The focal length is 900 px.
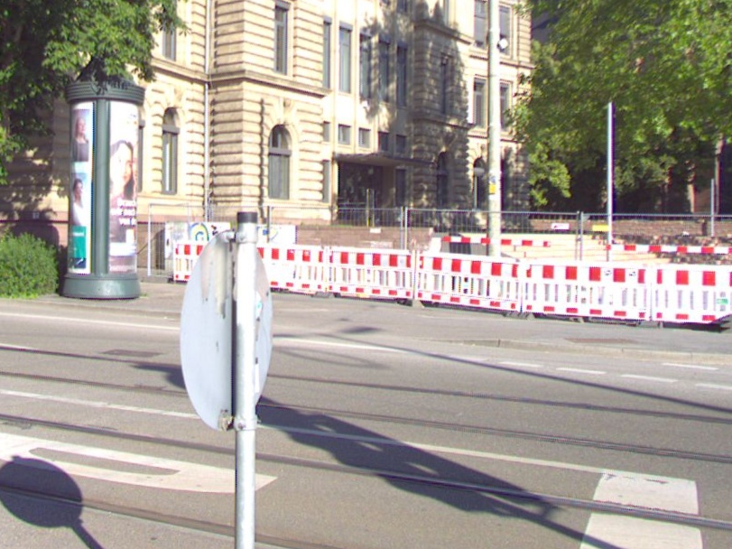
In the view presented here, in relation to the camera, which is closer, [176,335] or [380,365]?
[380,365]

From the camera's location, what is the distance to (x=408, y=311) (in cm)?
1842

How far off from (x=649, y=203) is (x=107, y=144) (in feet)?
225

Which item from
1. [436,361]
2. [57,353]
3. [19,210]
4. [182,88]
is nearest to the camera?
[57,353]

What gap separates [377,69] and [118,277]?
26420 mm

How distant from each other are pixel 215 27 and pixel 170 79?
3459 mm

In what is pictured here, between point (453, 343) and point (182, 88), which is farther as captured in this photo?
point (182, 88)

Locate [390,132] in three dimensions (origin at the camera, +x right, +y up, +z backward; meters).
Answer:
(1.09, 6.52, -43.47)

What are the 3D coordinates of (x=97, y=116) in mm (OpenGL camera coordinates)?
(-5356, 3071, -17451)

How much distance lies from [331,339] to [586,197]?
6908 cm

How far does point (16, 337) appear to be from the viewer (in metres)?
11.7

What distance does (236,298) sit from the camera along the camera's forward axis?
1991cm

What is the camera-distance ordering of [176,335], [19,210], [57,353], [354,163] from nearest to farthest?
[57,353] < [176,335] < [19,210] < [354,163]

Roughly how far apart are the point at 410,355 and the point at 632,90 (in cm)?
2336

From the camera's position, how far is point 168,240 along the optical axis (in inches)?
1031

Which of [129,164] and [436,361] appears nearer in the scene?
[436,361]

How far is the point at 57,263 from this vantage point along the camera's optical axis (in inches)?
748

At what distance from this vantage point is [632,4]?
3238 centimetres

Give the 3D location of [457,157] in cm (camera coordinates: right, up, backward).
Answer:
(455, 590, -4847)

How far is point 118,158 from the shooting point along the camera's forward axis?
17.6m

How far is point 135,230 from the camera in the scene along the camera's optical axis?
716 inches

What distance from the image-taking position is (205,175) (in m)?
32.9

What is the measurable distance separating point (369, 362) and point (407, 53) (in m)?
36.0
